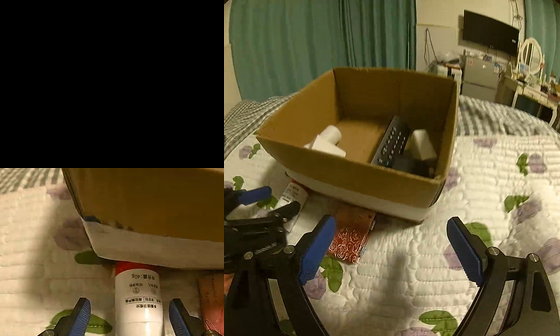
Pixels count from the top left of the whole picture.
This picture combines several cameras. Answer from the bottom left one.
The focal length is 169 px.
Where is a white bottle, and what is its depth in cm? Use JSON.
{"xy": [138, 315], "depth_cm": 10.2}
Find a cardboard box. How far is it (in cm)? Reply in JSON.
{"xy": [190, 208], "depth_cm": 6.9}
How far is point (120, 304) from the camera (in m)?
0.11
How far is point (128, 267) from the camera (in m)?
0.12
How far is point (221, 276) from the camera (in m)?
0.14
